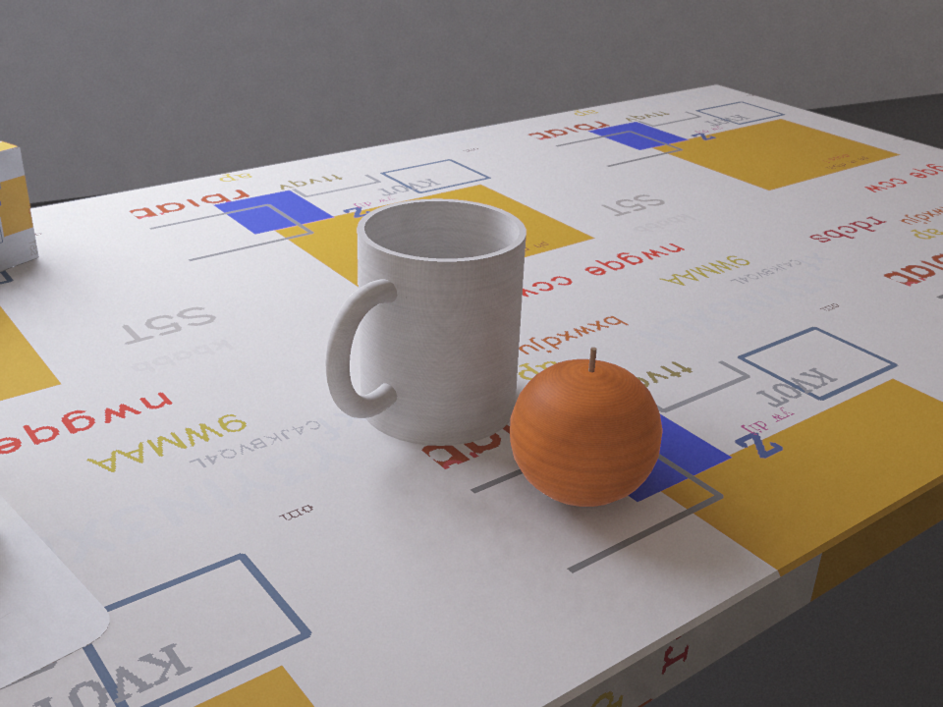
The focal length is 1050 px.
distance from the spot at (x=436, y=2) to the mug @ (x=432, y=322) is roughly 294 cm
distance from the spot at (x=251, y=332) to the spot at (x=542, y=388) is roughly 21 cm
distance from the spot at (x=505, y=274) to the spot at (x=438, y=271) is roughly 3 cm
